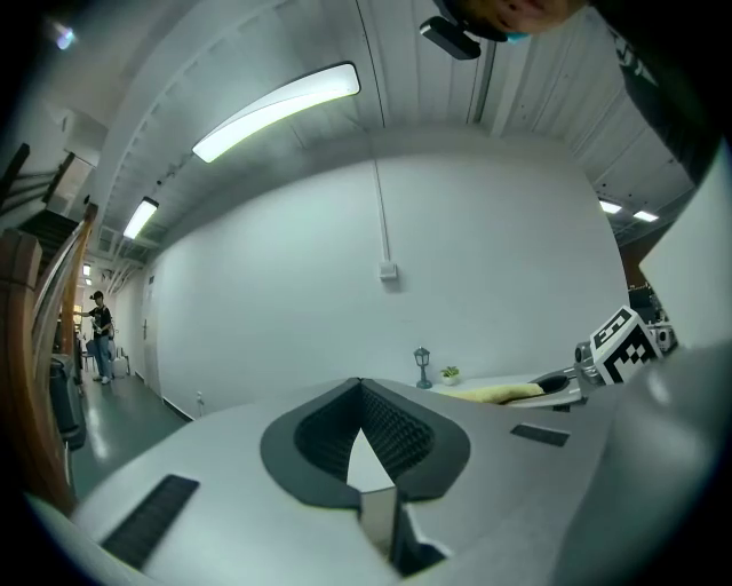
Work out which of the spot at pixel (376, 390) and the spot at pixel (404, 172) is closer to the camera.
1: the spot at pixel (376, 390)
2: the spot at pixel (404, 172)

1

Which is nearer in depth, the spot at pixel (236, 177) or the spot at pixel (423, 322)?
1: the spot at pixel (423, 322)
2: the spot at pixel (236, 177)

1

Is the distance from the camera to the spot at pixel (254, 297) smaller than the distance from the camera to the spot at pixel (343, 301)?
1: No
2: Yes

1

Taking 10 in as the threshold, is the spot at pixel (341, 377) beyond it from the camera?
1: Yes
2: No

1

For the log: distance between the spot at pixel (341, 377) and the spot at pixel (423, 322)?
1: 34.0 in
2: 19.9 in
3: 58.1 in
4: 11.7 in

2

